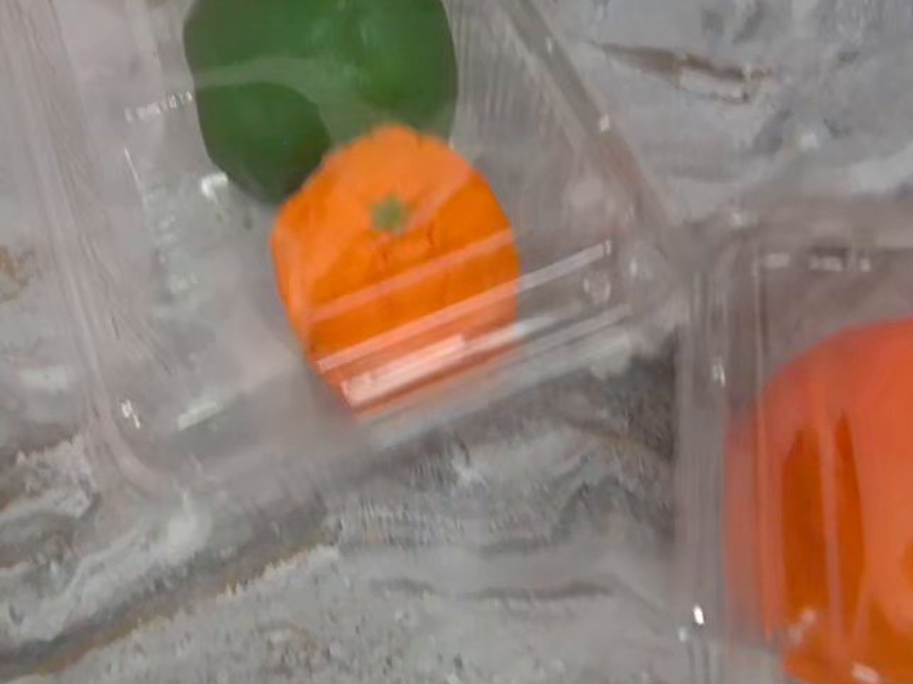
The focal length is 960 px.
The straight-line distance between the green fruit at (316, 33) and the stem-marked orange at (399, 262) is 0.063 metres.
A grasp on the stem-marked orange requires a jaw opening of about 0.056 metres.
